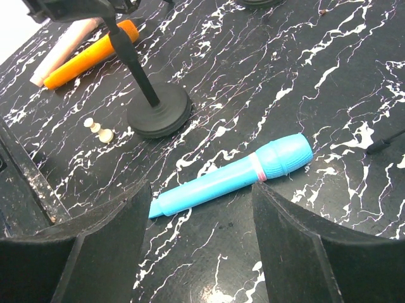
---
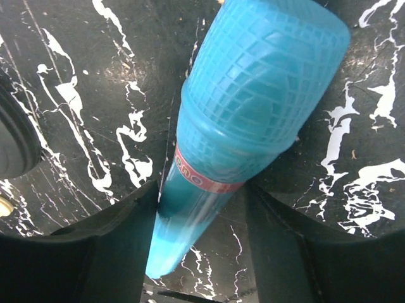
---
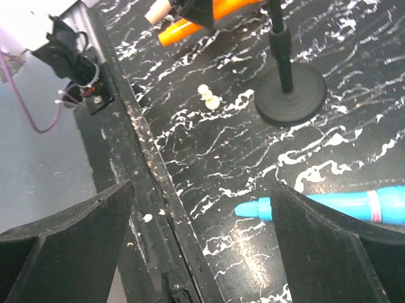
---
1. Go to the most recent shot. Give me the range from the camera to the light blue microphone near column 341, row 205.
296 millimetres
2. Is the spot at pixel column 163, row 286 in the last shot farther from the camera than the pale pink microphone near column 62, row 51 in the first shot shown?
no
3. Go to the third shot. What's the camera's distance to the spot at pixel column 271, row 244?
346 millimetres
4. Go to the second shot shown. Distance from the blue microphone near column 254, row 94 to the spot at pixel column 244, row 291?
236 millimetres
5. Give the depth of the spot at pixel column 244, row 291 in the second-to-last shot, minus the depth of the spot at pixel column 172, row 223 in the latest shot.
-171 millimetres
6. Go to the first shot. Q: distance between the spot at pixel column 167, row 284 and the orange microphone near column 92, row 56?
469 millimetres
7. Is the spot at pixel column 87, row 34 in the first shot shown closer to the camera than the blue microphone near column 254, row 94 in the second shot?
no
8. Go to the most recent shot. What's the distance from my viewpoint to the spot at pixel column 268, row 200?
339 millimetres
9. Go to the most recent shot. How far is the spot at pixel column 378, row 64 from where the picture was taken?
360 millimetres
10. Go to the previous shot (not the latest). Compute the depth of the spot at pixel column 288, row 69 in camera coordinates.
63 millimetres
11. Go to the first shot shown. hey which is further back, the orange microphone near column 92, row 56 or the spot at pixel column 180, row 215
the orange microphone near column 92, row 56
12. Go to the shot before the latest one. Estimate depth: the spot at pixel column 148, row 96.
130 millimetres
